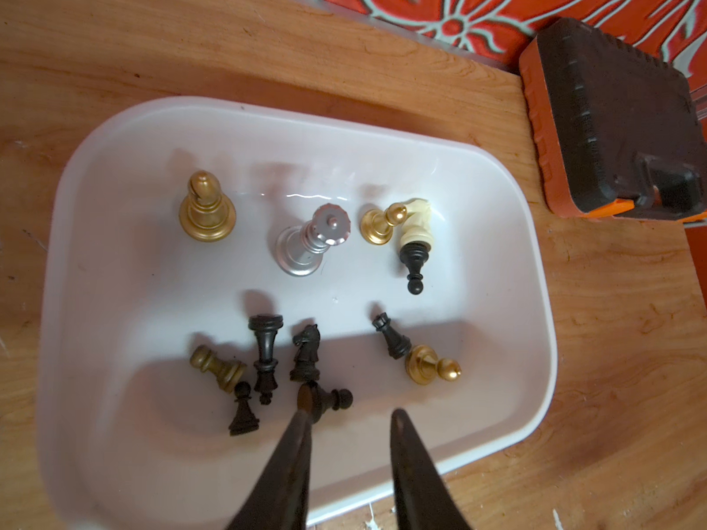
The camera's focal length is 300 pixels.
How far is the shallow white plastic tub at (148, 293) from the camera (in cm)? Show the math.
Real size ~ 24.4 cm
Opposite edges: (43, 313), (550, 313)
Size in the image = 550 - 43 = 507 px
Distance = focal length * real size / size in the image = 300 * 24.4 / 507 = 14.4 cm
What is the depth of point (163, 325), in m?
0.159
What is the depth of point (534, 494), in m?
0.239
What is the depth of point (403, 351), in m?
0.198
